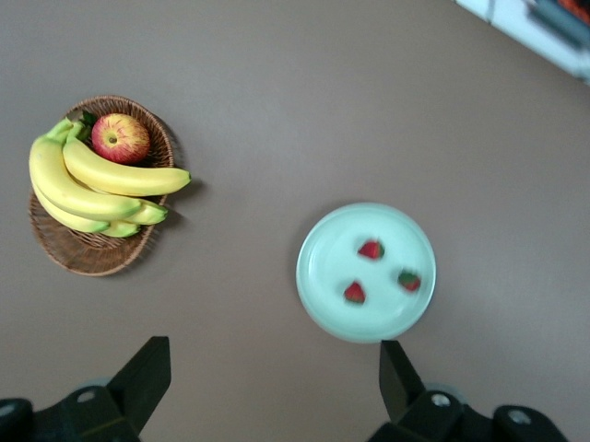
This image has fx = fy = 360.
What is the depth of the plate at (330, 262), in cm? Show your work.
Real size ≈ 20.4 cm
Edge pixels: (334, 335), (397, 210)
Size in pixels = √((397 - 334)² + (335 - 210)²) = 140 px
Distance from the camera = focal length · real size / size in pixels = 360 · 20.4 / 140 = 52.5 cm
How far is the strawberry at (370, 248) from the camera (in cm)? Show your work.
Real size ≈ 3.4 cm
Edge pixels: (362, 245), (383, 253)
Size in pixels = √((383 - 362)² + (253 - 245)²) = 22 px
Distance from the camera = focal length · real size / size in pixels = 360 · 3.4 / 22 = 55.6 cm
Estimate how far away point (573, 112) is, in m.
0.499
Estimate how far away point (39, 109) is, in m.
0.566
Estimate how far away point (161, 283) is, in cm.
56.8
